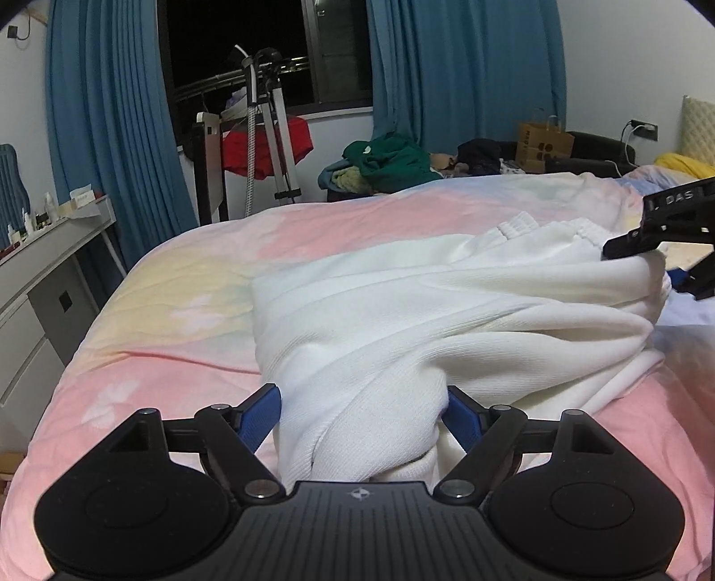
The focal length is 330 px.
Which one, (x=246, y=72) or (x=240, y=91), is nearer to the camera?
(x=246, y=72)

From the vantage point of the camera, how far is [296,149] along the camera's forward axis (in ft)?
4.36

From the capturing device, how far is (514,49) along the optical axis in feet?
4.79

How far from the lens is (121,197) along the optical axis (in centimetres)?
143.7

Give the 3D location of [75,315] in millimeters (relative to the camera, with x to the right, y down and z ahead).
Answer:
(-1669, 26, 1417)

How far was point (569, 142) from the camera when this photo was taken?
60.79 inches

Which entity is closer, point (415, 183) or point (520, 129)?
point (415, 183)

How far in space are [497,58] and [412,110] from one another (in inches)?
27.67

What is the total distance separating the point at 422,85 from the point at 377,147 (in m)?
0.56

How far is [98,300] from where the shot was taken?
5.276ft

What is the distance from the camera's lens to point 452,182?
687mm

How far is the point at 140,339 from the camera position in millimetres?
325

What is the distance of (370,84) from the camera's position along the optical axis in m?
1.63

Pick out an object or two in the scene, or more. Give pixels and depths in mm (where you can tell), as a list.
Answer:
- pastel bedspread [187, 286]: 427 mm
- grey desk [40, 268]
- white knit garment [424, 322]
- paper bag [543, 141]: 1580 mm

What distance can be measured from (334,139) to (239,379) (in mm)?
1722

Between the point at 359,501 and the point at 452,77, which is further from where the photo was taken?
the point at 452,77

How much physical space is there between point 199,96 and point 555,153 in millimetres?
2229

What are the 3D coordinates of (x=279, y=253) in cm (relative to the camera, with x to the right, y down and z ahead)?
(-12.3, -8.7, 49.1)
